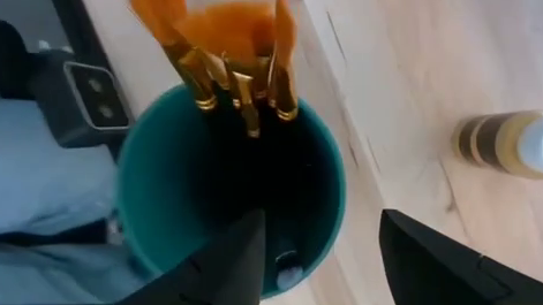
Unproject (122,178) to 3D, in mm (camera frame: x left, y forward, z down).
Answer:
(55, 143, 10)

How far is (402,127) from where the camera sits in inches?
9.76

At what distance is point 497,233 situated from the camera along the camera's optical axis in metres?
0.243

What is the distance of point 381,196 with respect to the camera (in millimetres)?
252

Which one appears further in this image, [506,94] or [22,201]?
[22,201]

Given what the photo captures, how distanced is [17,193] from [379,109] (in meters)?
0.492

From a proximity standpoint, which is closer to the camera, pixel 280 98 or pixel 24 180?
pixel 280 98

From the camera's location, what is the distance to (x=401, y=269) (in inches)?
3.47

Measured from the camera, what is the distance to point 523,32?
23.4cm

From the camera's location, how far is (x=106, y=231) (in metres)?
0.564

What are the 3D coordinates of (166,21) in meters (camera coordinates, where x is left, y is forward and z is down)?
(0.026, 0.096, -0.033)

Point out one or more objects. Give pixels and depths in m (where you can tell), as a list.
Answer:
- teal cup (231, 196)
- yellow-banded bottle (528, 144): 0.156 m

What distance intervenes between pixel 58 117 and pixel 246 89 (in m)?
0.156

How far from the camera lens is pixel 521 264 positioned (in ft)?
0.793

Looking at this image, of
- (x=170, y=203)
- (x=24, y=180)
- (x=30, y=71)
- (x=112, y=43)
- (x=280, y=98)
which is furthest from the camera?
(x=24, y=180)

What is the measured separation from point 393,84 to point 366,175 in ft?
0.209

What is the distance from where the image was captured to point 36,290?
20.59 inches

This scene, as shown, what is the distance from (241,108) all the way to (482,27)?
196 millimetres
